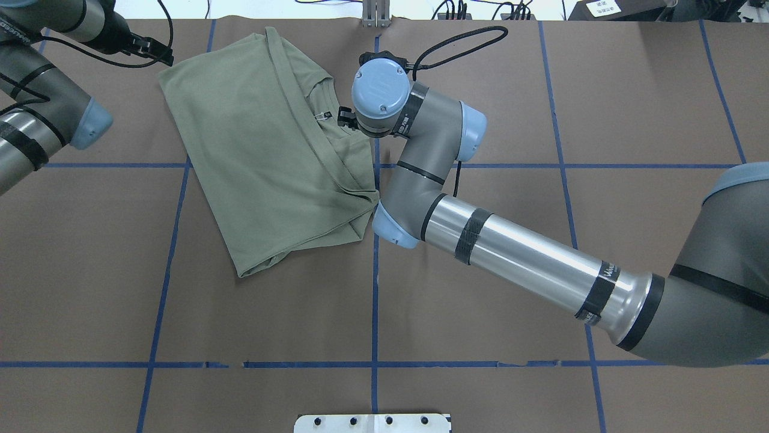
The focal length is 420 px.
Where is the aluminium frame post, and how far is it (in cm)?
(375, 13), 99.1 cm
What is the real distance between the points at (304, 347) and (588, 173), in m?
0.681
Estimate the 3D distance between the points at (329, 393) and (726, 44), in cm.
122.0
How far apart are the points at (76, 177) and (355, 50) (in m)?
0.672
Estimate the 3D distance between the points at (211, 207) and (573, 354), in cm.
75.1
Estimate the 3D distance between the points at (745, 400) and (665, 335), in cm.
50.4
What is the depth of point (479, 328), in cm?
78.7
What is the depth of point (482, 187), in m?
0.888
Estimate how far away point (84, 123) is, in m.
0.627
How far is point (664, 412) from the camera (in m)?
0.736
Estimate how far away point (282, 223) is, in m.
0.832
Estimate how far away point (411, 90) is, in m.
0.573
